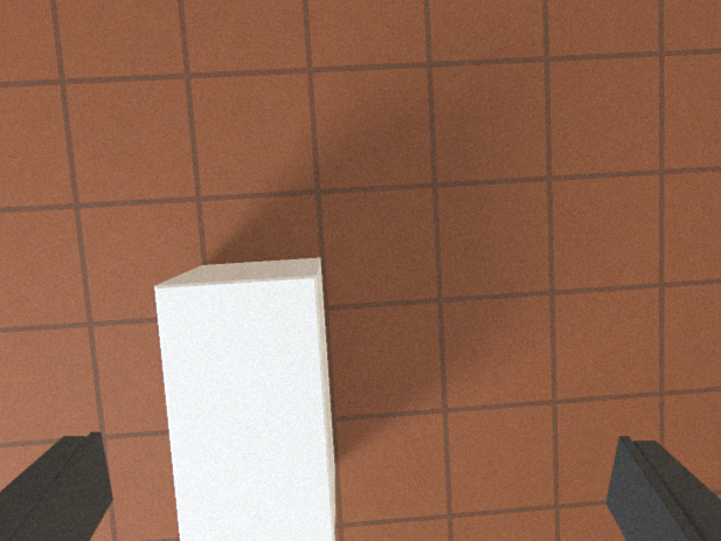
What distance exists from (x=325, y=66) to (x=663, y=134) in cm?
14.0

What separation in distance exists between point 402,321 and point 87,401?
0.435 ft

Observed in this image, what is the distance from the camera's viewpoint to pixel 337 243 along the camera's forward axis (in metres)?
0.23

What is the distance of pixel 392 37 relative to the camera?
0.22 meters

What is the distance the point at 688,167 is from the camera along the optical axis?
23.4 cm

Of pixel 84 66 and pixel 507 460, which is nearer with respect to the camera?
pixel 84 66

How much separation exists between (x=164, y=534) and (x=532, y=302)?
0.18 m

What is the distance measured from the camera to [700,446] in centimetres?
24.8

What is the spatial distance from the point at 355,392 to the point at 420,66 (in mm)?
134

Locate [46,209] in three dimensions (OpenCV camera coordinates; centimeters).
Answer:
(-12.3, -2.4, 22.3)

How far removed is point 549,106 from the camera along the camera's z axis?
229 mm

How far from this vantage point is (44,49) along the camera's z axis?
21.7 cm

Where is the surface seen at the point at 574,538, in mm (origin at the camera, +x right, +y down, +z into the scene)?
(94, 118, 250)

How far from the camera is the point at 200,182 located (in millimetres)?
225

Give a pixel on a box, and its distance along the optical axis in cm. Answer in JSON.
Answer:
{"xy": [249, 406], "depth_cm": 17.1}

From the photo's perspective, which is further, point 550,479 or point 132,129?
point 550,479

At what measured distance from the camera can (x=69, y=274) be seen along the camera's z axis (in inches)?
8.91
